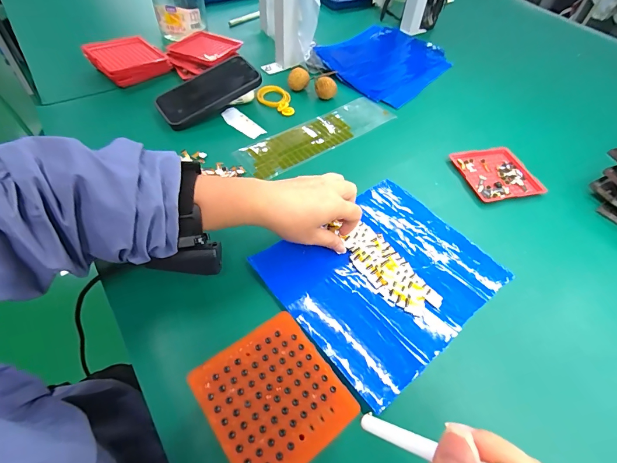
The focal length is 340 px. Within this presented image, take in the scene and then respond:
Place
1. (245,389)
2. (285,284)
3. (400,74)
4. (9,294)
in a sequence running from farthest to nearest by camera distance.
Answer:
(400,74) → (285,284) → (9,294) → (245,389)

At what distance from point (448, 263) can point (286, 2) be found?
1.527 ft

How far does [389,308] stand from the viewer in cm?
34.5

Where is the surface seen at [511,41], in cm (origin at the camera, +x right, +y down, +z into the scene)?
(52.4, -49.1, 86.6)

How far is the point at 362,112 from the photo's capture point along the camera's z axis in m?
0.55

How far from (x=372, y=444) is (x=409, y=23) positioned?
785 millimetres

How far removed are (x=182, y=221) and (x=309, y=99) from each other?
1.253ft

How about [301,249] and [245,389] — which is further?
[301,249]

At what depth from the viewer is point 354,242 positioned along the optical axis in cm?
39.1

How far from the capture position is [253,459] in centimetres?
20.1

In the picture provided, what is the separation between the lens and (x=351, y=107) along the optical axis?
21.76 inches

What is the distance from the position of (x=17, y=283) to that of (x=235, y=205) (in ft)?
0.56

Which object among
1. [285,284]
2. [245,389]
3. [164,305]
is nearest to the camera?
[245,389]

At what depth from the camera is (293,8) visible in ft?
1.78

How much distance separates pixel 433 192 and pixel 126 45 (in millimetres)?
560

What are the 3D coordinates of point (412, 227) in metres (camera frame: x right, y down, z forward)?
(0.128, -0.005, 0.413)

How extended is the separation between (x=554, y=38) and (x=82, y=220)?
1.08m

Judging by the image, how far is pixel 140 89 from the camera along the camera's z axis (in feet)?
1.76

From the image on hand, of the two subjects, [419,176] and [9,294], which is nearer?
[9,294]

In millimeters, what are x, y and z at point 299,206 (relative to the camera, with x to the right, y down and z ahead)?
(-9, -24, 317)

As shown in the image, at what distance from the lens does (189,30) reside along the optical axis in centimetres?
62.8

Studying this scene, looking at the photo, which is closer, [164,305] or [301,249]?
[164,305]

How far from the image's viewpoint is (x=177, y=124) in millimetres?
486
